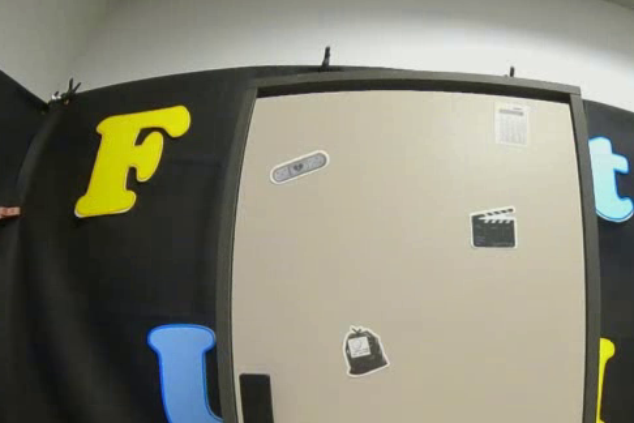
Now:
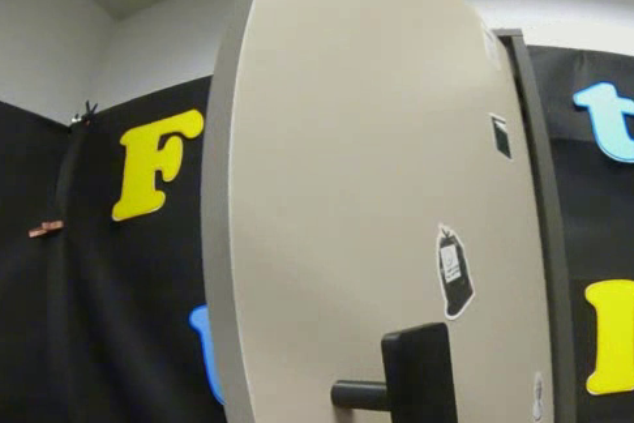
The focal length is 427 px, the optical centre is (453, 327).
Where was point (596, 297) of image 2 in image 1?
hidden
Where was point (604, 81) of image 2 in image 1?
[601, 135]
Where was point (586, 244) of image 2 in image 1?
hidden
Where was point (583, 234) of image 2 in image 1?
hidden
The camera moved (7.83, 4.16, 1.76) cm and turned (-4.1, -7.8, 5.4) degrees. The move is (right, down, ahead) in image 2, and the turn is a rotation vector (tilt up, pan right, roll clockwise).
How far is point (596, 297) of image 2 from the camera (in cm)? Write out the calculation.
Match in image 1: hidden, so can't triangulate
Depth by eye: about 99.9 cm
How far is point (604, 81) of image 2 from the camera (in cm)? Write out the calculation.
Match in image 1: (601, 135)
Lens distortion: too large to triangulate
Depth by eye: about 99.3 cm
